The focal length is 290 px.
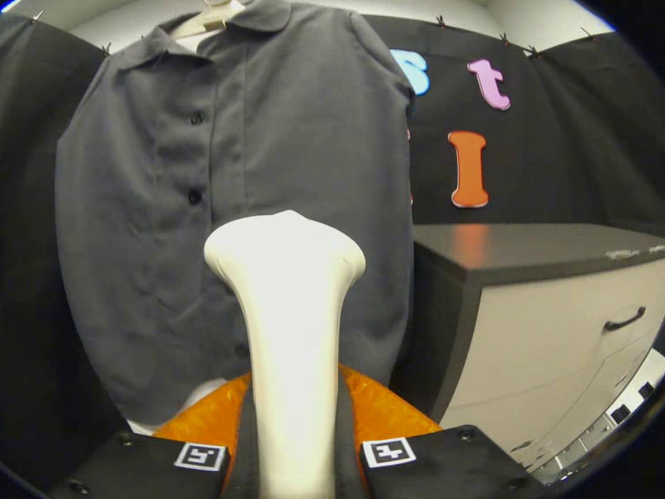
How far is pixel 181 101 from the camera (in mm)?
260

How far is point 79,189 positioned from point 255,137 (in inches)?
9.20

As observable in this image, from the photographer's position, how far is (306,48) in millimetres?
270

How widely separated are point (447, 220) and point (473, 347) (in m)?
0.878

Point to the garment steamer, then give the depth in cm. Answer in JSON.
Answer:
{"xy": [290, 322], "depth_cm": 11.6}

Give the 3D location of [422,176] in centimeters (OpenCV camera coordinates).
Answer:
(32.8, -29.7, 97.6)

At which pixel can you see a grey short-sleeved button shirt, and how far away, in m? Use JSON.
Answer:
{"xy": [255, 189], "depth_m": 0.276}

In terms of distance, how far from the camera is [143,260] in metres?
0.274

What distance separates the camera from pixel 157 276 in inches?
10.94

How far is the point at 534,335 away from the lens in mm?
230

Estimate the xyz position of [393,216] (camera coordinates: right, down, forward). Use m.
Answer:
(0.058, -0.036, 0.268)

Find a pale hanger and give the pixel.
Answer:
(211,14)

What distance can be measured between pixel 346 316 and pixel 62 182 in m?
0.394

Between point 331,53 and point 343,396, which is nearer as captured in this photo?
point 343,396

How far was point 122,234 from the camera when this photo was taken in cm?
26.6

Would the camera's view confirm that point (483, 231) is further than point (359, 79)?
Yes

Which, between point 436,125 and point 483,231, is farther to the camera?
point 436,125

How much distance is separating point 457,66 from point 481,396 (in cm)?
128.1

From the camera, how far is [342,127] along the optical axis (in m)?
0.276

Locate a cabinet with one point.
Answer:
(555, 322)

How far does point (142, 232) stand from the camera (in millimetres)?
269
